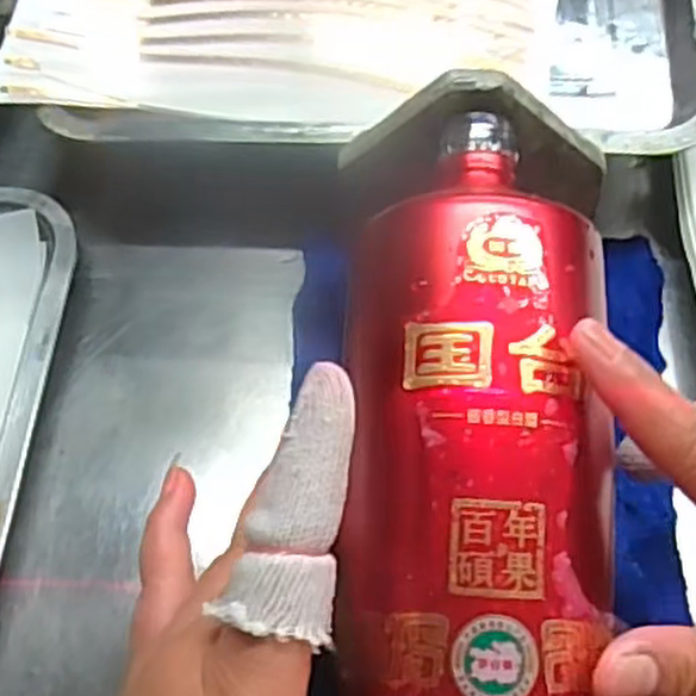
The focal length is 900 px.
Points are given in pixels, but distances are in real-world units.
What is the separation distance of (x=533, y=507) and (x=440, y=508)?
0.024 m

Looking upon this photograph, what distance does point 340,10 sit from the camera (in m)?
0.430

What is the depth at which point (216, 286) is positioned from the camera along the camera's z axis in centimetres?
42.2

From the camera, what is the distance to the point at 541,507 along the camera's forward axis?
0.235 metres

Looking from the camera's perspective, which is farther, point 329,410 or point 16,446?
point 16,446

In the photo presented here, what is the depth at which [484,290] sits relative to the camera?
250mm

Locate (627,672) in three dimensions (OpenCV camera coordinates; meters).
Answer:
(0.071, 0.083, 0.227)

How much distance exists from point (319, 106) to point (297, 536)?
24.4 cm

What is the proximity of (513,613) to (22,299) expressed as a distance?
0.925 feet

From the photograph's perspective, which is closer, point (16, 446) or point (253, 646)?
point (253, 646)

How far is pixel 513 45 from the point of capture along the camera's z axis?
40.4 centimetres

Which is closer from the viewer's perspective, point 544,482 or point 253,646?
point 253,646

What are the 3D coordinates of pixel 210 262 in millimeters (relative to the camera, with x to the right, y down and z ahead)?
(-65, -41, 431)

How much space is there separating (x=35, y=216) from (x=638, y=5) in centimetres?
30.3

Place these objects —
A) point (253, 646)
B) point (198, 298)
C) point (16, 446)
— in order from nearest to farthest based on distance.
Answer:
1. point (253, 646)
2. point (16, 446)
3. point (198, 298)

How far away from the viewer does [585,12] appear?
42.5 cm

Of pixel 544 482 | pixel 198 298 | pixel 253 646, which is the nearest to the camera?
pixel 253 646

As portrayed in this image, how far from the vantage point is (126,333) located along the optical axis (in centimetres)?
41.4

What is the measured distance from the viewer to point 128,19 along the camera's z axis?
0.423 m

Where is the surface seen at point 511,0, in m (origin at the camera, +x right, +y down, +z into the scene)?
(0.077, -0.164, 0.423)

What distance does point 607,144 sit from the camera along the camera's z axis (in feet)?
1.214

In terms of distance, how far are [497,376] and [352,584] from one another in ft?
0.234

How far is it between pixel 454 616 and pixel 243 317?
0.704 feet
